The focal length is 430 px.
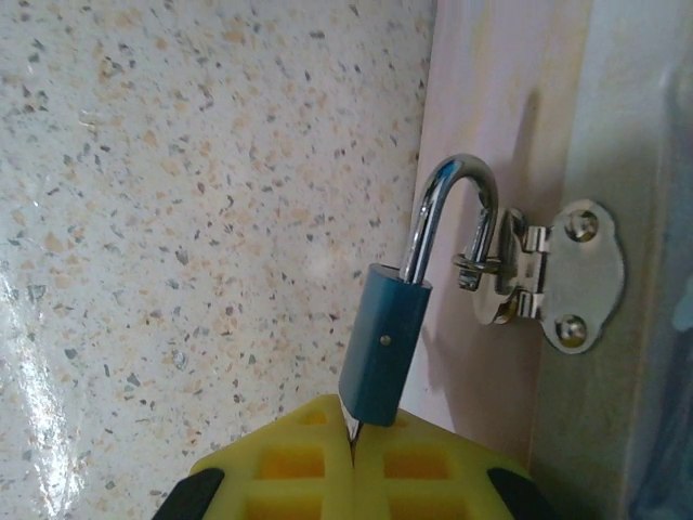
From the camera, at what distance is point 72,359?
0.12m

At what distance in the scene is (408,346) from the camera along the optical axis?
0.07m

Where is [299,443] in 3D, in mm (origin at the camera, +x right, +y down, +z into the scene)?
(-8, 31, 72)

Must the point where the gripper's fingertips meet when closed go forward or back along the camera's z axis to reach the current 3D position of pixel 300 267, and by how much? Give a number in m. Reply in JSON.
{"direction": "forward", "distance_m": 0.038}

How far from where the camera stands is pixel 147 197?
0.12m

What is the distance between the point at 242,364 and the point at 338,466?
0.232 feet

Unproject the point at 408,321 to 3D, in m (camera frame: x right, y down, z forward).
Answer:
(0.010, 0.009, 0.070)

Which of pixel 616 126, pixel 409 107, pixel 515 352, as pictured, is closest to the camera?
pixel 616 126

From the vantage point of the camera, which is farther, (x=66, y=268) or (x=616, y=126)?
(x=66, y=268)

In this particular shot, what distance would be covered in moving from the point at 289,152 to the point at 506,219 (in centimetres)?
7.2

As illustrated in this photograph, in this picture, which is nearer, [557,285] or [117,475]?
[557,285]

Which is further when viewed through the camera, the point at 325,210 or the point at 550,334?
the point at 325,210

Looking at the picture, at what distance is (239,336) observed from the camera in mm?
128

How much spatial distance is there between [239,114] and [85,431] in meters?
0.10

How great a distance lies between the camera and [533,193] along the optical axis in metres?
0.08

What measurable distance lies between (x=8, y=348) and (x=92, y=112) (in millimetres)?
67

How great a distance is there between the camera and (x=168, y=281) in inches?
4.78

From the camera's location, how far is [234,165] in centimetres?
12.4

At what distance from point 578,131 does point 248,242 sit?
0.09m

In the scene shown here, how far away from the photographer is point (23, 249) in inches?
4.39

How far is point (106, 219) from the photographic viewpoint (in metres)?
0.12

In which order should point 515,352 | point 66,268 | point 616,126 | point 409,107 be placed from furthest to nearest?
point 409,107
point 66,268
point 515,352
point 616,126

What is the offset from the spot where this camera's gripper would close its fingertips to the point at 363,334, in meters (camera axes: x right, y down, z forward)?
(0.001, -0.022, -0.018)

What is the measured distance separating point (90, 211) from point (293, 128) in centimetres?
6.2

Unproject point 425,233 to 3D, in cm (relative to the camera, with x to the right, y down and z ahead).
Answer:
(1.3, -0.5, 7.0)

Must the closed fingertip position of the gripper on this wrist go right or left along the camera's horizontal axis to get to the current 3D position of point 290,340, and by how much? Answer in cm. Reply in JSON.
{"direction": "left", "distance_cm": 1.9}

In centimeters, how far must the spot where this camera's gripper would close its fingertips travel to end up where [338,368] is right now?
4.3
